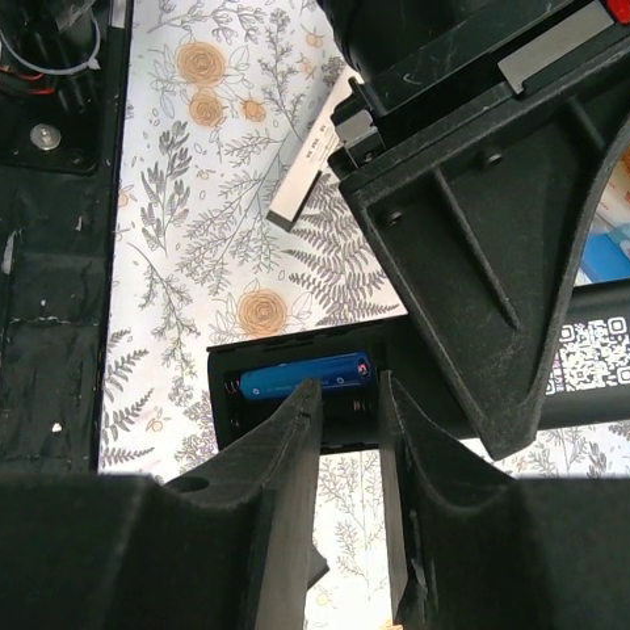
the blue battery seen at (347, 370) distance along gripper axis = 0.7 centimetres.
